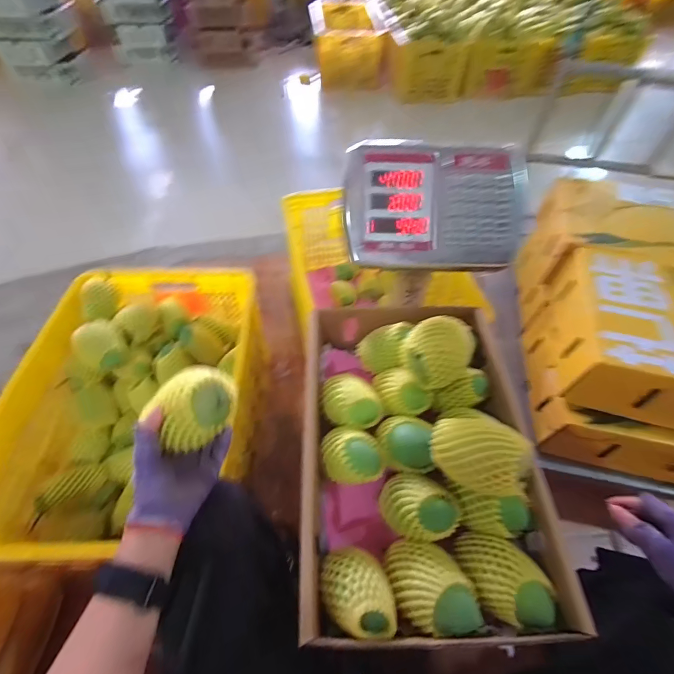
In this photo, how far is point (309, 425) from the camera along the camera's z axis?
45.1 cm

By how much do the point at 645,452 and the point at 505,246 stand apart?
1.608 feet

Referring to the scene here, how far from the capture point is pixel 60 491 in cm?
67.0

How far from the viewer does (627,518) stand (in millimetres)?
386

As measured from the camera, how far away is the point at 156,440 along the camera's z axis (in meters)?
0.37

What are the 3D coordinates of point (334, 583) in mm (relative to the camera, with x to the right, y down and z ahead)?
(-2, 254, 368)

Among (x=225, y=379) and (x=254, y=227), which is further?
(x=254, y=227)

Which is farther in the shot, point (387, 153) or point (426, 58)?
point (426, 58)

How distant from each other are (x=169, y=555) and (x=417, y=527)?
0.26 meters

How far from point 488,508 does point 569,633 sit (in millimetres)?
120

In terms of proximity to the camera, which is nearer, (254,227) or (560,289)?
(560,289)

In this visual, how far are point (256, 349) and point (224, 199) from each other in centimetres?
146.5

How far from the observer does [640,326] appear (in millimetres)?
566

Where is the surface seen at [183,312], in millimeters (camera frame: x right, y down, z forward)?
(-387, -61, 904)

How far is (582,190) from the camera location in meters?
0.82

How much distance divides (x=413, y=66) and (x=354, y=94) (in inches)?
16.37

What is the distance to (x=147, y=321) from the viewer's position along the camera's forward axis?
82.4cm

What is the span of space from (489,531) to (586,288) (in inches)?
18.52

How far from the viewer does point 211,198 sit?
207.9 centimetres

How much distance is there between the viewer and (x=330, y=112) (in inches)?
94.37

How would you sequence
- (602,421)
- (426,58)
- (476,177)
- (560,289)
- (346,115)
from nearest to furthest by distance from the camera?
(476,177) < (602,421) < (560,289) < (426,58) < (346,115)

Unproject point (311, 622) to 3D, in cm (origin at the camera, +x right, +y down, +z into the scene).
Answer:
(-2.4, 27.1, 33.9)

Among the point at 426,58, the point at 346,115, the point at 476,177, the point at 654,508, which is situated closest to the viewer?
the point at 654,508
